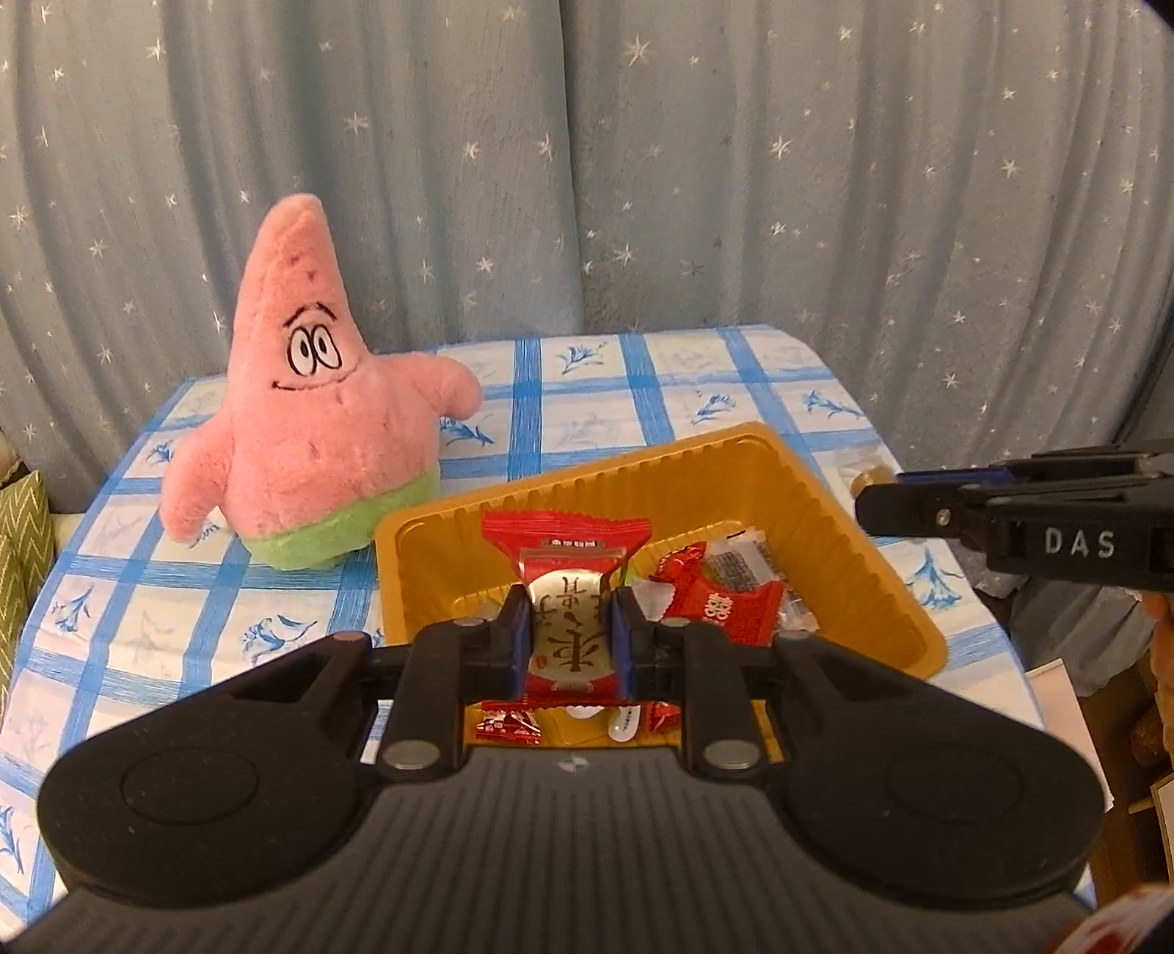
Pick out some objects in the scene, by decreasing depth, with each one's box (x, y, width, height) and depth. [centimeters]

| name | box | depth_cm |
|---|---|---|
| clear plastic snack packet | [833, 445, 61, 43] | 43.4 |
| yellow plastic basket | [375, 423, 572, 256] | 33.5 |
| pink starfish plush toy | [160, 194, 321, 375] | 29.9 |

